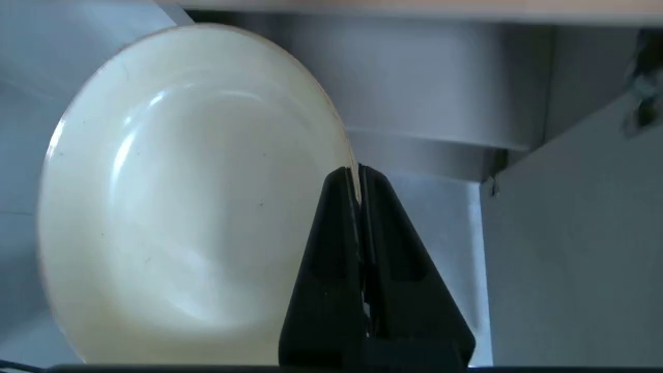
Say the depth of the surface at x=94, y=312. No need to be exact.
I'd estimate 15 centimeters.
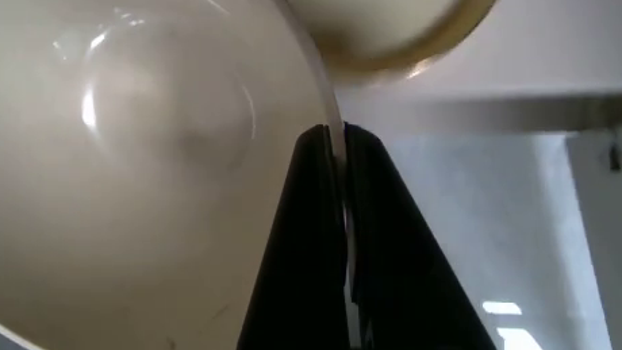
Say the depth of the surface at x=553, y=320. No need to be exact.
I'd estimate 58 centimeters.
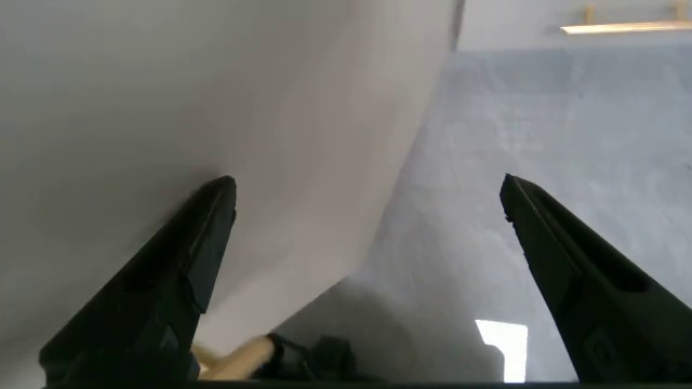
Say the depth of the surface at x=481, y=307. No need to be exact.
I'd estimate 64 centimeters.
